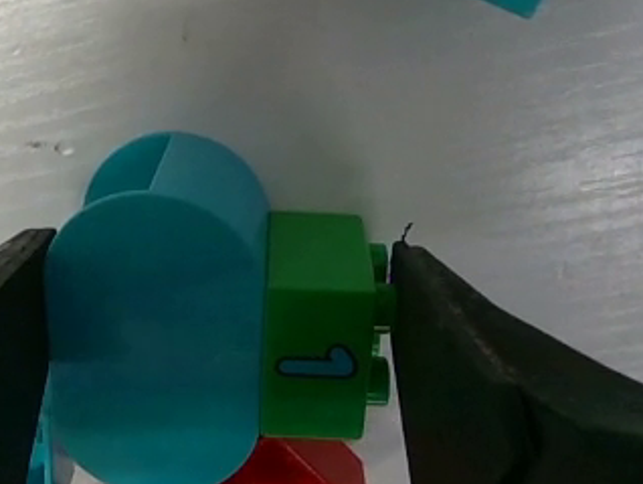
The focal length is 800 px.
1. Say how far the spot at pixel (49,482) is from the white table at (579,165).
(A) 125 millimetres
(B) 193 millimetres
A
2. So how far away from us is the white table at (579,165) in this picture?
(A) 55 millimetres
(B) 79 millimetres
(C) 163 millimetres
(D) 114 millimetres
C
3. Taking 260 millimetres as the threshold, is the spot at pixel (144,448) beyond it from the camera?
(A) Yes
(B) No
B
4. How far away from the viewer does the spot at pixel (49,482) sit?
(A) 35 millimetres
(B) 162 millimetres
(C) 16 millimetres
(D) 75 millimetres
B
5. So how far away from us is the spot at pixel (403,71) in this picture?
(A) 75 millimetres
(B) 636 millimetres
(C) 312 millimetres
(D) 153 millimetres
D
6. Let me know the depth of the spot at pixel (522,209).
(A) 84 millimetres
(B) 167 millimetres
B
